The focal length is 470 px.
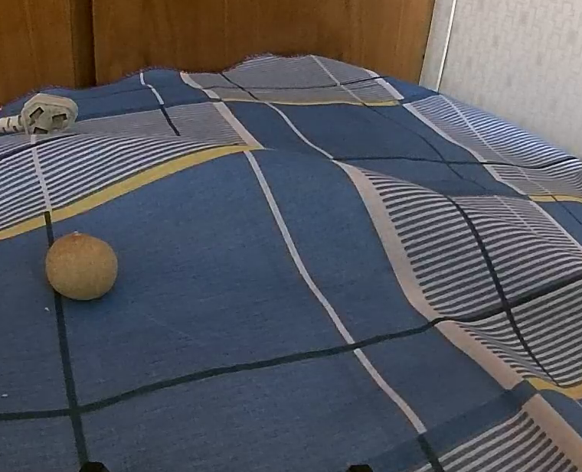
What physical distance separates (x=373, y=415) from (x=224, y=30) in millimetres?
401

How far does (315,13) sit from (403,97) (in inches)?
5.29

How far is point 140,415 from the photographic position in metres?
0.123

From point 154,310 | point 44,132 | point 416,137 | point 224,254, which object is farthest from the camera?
point 416,137

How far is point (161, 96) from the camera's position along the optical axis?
14.05 inches

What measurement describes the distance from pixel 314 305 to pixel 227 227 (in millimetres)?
51

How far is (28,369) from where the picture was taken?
0.130m

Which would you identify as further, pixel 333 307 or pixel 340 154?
pixel 340 154

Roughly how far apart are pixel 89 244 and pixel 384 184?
0.126 m

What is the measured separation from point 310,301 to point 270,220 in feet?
0.136

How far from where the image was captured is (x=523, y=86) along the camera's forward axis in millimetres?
445

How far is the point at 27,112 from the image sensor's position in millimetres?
267

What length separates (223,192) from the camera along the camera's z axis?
0.204 m

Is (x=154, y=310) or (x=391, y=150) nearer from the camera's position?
(x=154, y=310)

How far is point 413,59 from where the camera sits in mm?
552

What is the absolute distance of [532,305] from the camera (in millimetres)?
185

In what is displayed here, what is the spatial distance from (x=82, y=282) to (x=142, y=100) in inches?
9.24

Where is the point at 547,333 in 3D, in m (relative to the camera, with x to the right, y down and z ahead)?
(0.112, 0.035, 0.179)

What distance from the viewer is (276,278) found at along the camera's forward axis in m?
0.187

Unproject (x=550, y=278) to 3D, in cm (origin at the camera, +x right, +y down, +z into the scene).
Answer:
(11.6, 1.2, 18.7)

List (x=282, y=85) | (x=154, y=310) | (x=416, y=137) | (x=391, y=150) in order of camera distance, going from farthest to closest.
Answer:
(x=282, y=85), (x=416, y=137), (x=391, y=150), (x=154, y=310)

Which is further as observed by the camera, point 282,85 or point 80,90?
point 282,85

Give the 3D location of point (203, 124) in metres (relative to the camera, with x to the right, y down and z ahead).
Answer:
(-0.058, -0.079, 0.318)
